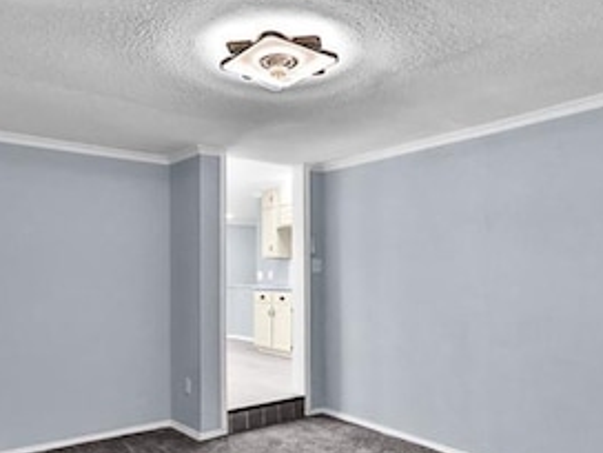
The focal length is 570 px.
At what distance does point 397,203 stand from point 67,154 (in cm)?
259

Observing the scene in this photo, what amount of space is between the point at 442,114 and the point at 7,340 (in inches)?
132

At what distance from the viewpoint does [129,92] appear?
3.21 meters

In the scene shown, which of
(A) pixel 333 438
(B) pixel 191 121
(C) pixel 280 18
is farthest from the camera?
(A) pixel 333 438

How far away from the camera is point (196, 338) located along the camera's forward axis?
4.45 metres

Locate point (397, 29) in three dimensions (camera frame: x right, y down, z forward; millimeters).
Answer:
(400, -820, 2493)

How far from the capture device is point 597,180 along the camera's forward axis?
3.43 metres

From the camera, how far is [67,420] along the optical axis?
4151 mm

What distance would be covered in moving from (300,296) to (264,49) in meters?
3.16

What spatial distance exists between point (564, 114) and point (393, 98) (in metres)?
1.08

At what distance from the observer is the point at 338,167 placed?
5176 mm

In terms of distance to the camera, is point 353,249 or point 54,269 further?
point 353,249

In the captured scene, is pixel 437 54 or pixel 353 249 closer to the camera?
pixel 437 54

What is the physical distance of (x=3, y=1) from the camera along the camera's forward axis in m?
2.17

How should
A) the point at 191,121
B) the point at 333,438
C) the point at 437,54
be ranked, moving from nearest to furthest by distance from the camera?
1. the point at 437,54
2. the point at 191,121
3. the point at 333,438

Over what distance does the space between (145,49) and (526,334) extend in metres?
2.84

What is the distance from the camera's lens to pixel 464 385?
405 cm

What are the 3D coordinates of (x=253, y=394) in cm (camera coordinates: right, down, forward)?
(-47, 163, 541)

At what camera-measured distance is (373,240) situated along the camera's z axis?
4.81 m

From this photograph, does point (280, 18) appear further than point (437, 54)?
No

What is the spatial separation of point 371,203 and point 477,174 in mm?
1016

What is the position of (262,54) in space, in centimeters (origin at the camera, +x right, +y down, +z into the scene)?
(-17, -72, 247)

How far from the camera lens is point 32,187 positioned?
4.13 m
